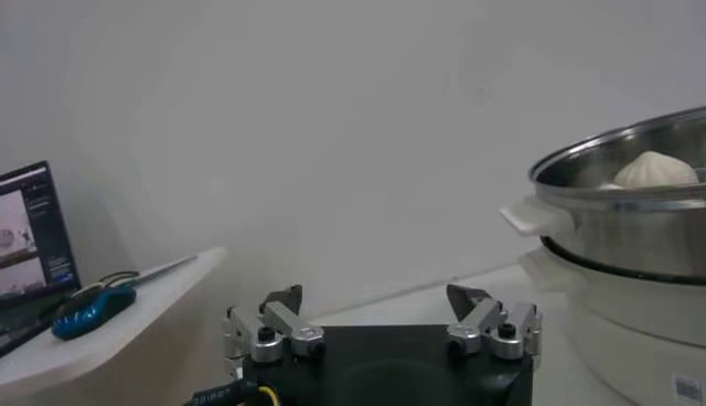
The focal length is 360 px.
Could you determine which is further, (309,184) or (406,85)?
(309,184)

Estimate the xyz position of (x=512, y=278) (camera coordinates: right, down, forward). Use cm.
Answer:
(27.5, 12.7, 63.6)

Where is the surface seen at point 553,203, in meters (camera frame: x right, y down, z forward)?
(0.182, -0.003, 0.333)

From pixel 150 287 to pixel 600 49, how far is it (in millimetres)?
783

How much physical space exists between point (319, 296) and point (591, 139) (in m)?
0.532

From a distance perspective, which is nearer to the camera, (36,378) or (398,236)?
(36,378)

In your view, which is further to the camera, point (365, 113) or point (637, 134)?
point (365, 113)

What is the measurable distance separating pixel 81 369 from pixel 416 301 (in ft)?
1.641

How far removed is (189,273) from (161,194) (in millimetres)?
247

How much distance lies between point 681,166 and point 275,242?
23.85 inches

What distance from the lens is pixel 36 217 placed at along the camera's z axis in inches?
24.87

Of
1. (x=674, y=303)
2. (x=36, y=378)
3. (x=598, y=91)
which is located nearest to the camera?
(x=674, y=303)

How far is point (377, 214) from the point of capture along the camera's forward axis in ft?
2.224

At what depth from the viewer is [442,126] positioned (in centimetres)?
63.2

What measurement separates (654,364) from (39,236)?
873 millimetres

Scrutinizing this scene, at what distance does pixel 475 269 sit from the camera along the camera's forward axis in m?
0.694

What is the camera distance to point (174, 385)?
0.795 metres

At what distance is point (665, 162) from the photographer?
0.381 meters

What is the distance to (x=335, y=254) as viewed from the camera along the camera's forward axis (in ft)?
2.304

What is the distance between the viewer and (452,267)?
0.696m

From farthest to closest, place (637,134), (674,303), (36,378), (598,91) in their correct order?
(598,91) > (637,134) > (36,378) > (674,303)

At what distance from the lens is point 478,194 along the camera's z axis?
656 mm

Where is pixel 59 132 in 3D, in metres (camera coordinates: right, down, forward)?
(-0.565, -0.139, 0.680)
